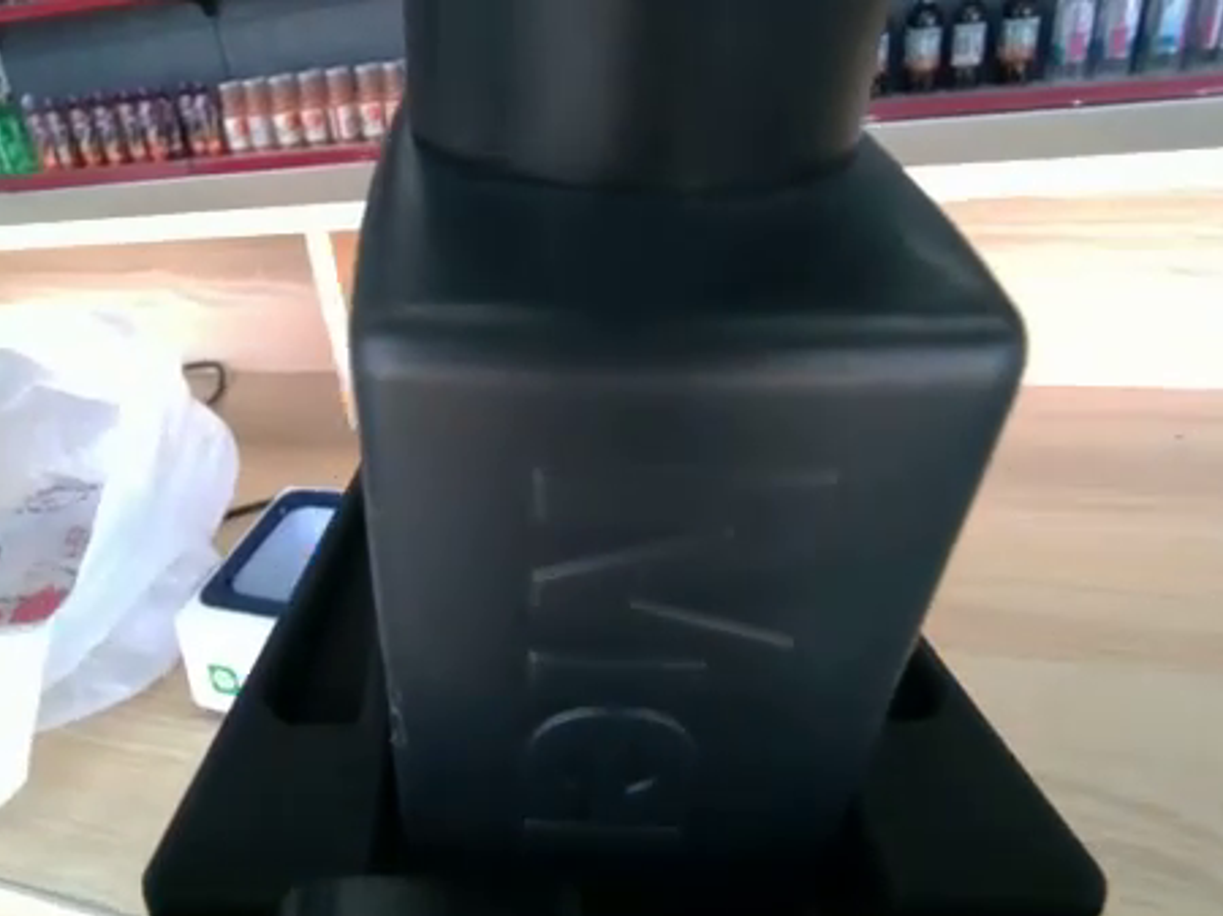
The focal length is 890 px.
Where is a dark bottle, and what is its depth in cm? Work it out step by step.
Pixel: (688, 343)
Opposite edges: (362, 437), (996, 437)
Apparent span = 996 - 362 = 634 px
Real span: about 3.7 cm
Distance from the camera = focal length * real span / apparent span = 890 * 3.7 / 634 = 5.2 cm
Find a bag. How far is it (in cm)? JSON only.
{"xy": [66, 447], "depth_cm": 61.2}
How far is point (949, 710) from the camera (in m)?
0.082
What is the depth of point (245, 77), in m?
2.349
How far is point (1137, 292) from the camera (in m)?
0.493
